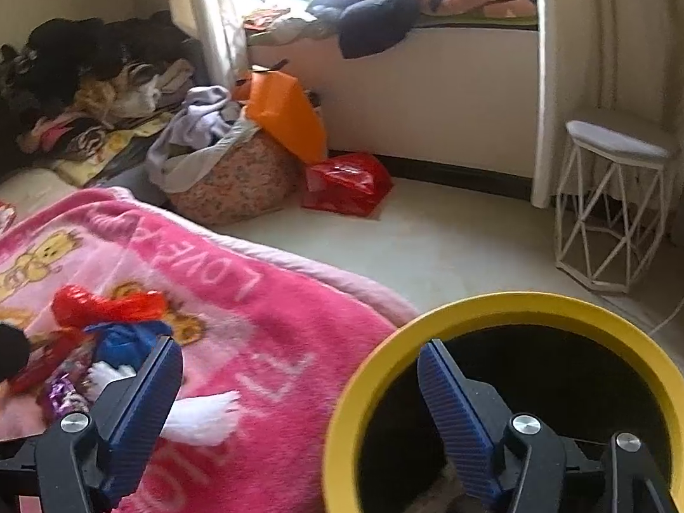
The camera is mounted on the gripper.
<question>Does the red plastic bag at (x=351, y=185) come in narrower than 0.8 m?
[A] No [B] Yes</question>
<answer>[B] Yes</answer>
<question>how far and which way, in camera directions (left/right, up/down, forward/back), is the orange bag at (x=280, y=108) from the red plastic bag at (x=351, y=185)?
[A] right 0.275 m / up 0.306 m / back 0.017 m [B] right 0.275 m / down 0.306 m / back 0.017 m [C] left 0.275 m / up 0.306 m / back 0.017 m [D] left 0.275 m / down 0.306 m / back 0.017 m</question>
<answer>[C] left 0.275 m / up 0.306 m / back 0.017 m</answer>
